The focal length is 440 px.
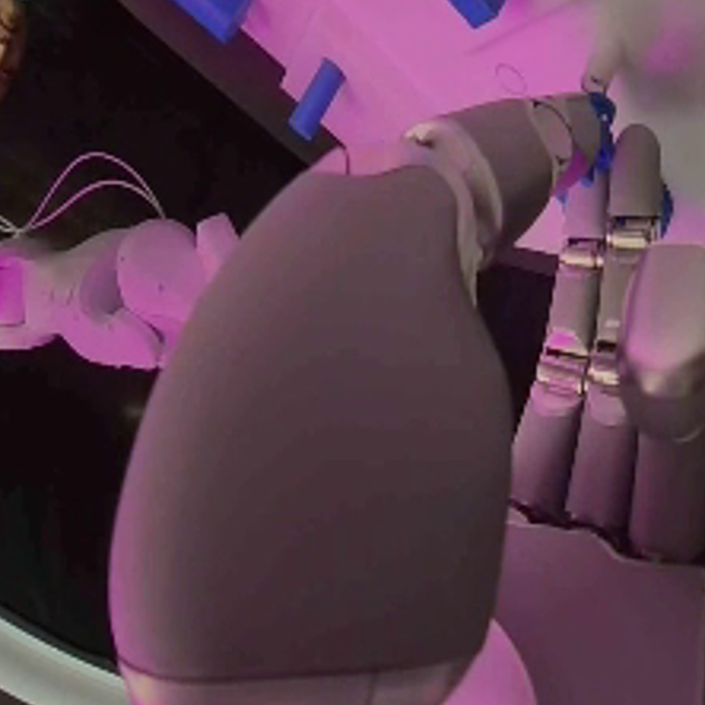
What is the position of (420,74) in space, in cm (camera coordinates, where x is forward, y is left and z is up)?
(20.6, -3.2, 11.7)

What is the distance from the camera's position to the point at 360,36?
0.671ft

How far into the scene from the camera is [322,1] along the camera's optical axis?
20.3 cm

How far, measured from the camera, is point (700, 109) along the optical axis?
99 mm

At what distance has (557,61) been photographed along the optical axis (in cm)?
13.2

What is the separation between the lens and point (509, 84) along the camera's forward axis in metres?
0.164

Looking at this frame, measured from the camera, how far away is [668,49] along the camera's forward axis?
0.296ft

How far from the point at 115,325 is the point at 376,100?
288mm

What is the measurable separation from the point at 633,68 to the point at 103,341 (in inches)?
17.14

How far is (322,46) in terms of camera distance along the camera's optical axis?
0.226 meters

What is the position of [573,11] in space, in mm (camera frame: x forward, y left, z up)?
(106, -66, 88)

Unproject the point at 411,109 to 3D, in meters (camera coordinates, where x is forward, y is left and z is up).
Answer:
(0.236, -0.031, 0.114)

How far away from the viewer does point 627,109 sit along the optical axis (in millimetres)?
126

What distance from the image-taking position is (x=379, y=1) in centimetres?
16.9
